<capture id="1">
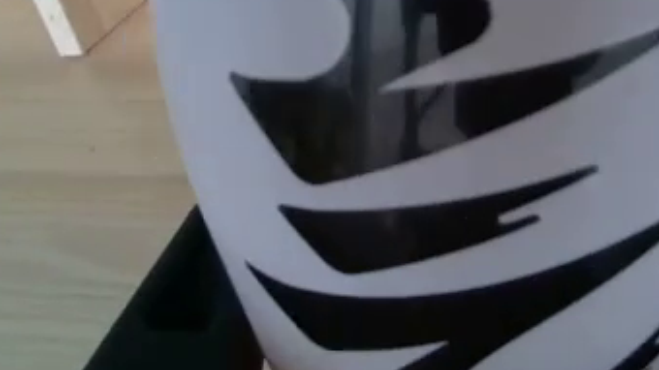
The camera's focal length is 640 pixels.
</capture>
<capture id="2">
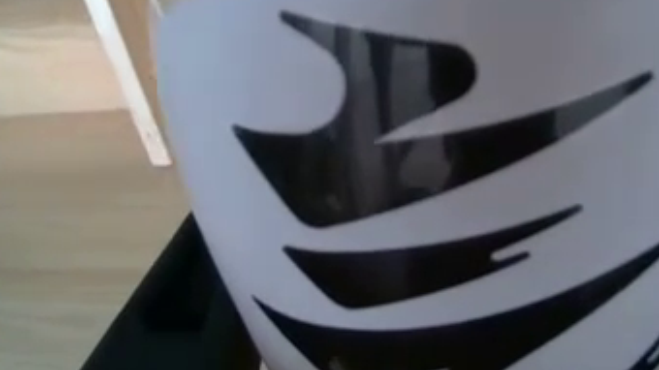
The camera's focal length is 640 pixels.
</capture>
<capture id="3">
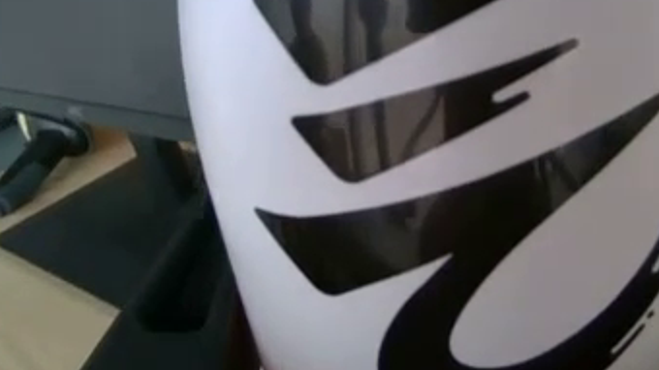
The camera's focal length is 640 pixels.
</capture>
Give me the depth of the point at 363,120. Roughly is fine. Around 0.06 m
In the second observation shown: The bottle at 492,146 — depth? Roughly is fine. Around 0.06 m
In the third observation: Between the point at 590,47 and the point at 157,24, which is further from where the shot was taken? The point at 157,24
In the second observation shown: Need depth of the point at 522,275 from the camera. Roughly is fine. Around 0.06 m
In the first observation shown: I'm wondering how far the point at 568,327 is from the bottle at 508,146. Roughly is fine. Around 0.02 m
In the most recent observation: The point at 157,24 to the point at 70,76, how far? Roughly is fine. Around 0.13 m
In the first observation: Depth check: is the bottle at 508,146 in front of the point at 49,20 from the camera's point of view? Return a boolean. True
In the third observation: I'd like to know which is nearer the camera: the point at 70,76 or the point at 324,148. The point at 324,148
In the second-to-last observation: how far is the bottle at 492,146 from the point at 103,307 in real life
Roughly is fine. Around 0.37 m
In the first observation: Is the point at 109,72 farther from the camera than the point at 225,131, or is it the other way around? The point at 109,72
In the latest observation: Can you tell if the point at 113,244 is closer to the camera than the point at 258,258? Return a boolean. False
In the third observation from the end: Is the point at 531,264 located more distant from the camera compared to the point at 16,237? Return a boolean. False
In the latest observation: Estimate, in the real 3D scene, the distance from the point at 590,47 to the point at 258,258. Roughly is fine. Around 0.04 m
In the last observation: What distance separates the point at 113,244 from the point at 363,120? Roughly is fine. Around 0.51 m
